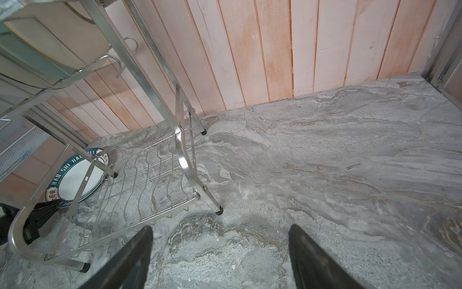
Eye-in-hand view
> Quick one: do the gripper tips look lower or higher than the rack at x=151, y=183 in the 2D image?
The gripper tips are lower in the 2D image.
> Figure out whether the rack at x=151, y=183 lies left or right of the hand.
To bring the tool in line with the rack at x=151, y=183, nudge it left.
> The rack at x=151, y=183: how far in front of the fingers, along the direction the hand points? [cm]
Projected onto the approach axis, the distance from the fingertips to the rack at x=151, y=183 comes to 28.6cm.
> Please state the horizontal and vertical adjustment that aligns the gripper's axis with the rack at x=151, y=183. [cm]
The sideways and vertical offset from the gripper's axis to the rack at x=151, y=183 is 19.5cm to the left and 20.3cm down.
